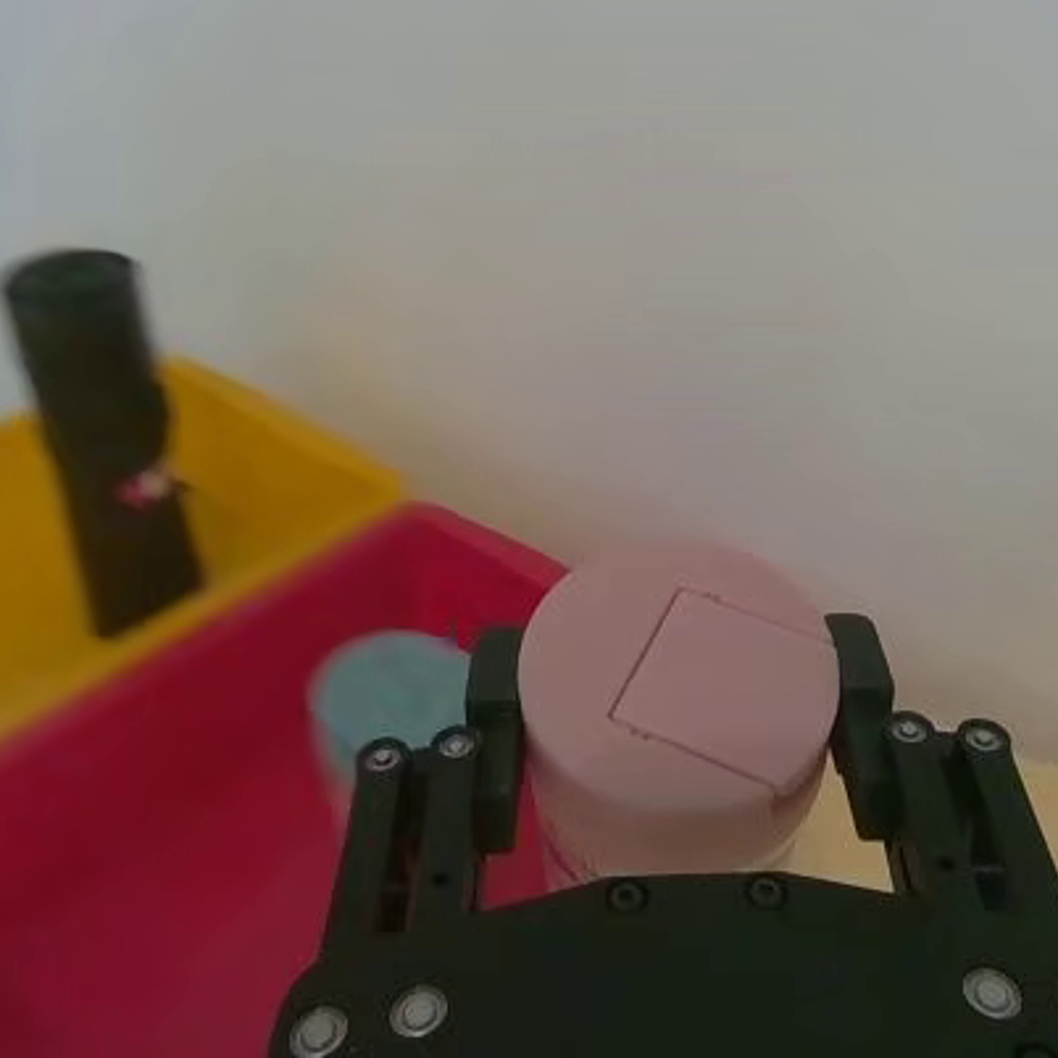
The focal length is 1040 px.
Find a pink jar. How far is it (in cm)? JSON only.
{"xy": [672, 711], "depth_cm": 15.2}
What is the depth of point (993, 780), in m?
0.14
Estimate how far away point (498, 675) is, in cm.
15.9
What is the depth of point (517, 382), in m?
0.47
